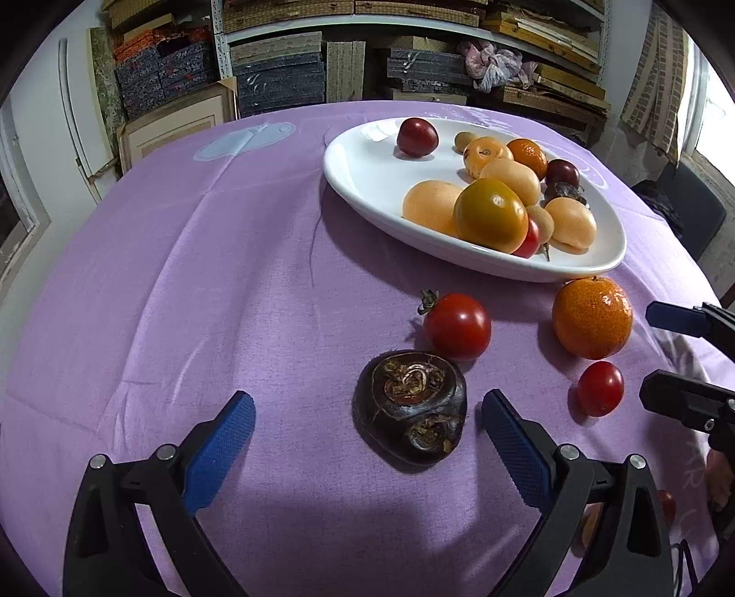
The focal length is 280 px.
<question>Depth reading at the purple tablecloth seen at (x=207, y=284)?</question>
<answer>16.0 cm.</answer>
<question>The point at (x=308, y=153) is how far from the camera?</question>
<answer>28.1 cm.</answer>
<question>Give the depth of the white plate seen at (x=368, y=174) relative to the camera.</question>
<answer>21.9 cm.</answer>
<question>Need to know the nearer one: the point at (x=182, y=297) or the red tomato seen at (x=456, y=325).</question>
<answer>The red tomato seen at (x=456, y=325).</answer>
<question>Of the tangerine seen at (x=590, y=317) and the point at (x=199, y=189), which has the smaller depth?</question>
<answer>The tangerine seen at (x=590, y=317).</answer>
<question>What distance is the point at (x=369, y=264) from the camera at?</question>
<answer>16.9 cm.</answer>
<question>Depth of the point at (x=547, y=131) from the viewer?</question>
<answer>45.7 cm.</answer>
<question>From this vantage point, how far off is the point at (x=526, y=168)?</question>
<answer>15.9 cm.</answer>
